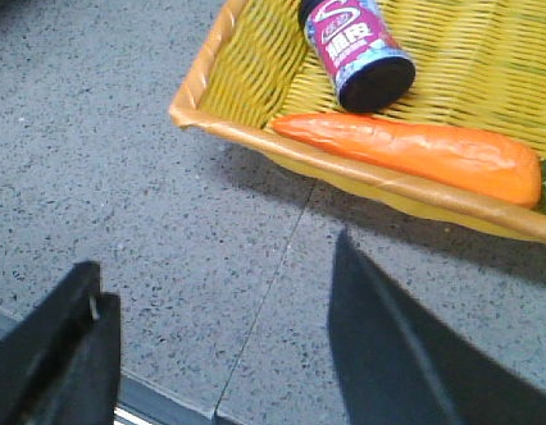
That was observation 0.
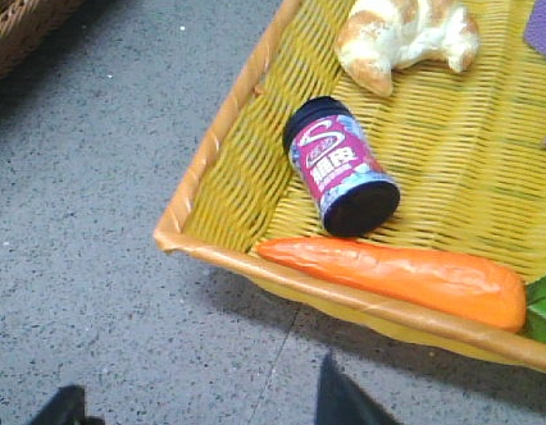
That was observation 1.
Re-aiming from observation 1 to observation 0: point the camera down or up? down
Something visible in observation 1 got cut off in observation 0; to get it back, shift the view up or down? up
